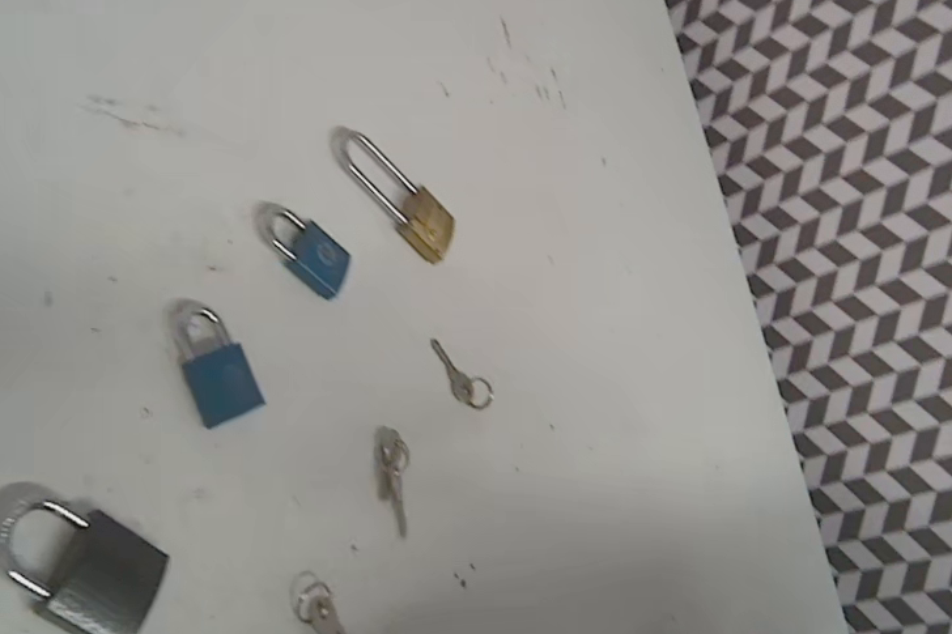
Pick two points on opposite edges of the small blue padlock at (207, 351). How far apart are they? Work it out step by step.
Real size: about 4.5 cm
Endpoints: (186, 301), (235, 415)
Size in pixels = sqrt((235 - 186)^2 + (415 - 301)^2) = 124 px
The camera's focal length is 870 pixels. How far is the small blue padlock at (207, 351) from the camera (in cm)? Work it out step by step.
Distance from the camera = focal length * real size / size in pixels = 870 * 4.5 / 124 = 31.6 cm
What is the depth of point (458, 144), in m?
0.501
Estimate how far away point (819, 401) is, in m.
0.814
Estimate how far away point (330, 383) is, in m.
0.370
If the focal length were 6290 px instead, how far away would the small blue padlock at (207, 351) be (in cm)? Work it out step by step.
Distance from the camera = focal length * real size / size in pixels = 6290 * 4.5 / 124 = 228.3 cm
